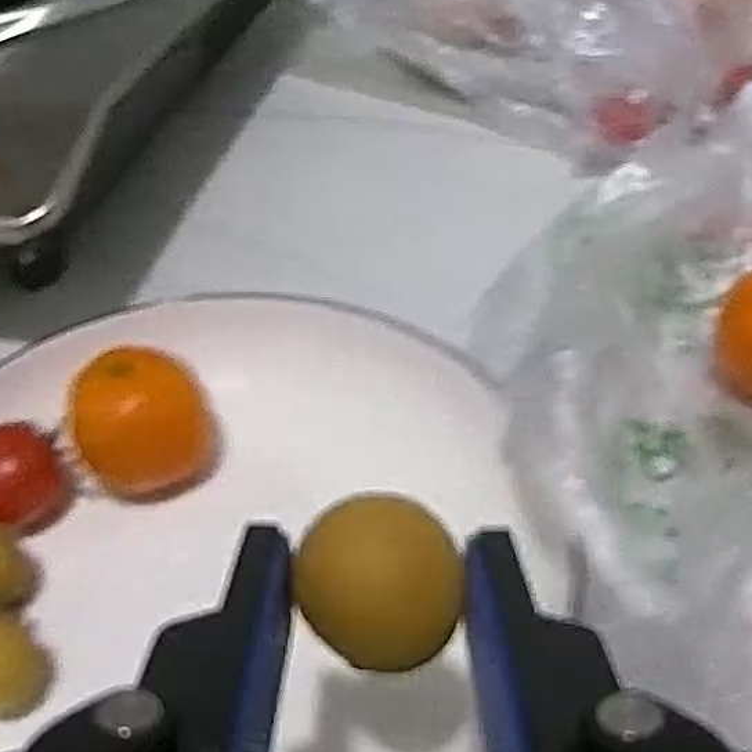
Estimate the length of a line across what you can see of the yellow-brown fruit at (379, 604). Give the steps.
True size: about 2.6 cm
Edge pixels: (379, 492), (379, 673)
Size in pixels = 673 - 492 = 181 px
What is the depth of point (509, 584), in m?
0.106
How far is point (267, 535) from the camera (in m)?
0.117
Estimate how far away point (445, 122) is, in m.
0.415
